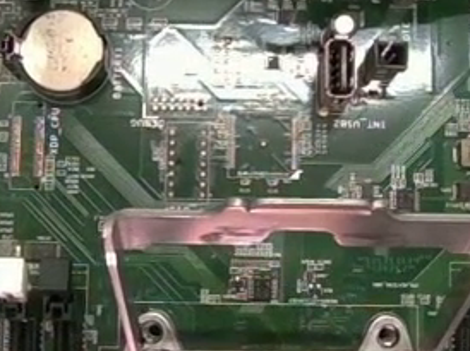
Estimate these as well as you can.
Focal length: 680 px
Hey, how would you shift the motherboard located at (198, 142) so it ends up where the coin battery located at (60, 50) is? Use the camera's left/right, up/down and forward/back.

0.032 m to the left, 0.021 m up, 0.005 m back.

Does the coin battery measure over 0.01 m across?

Yes.

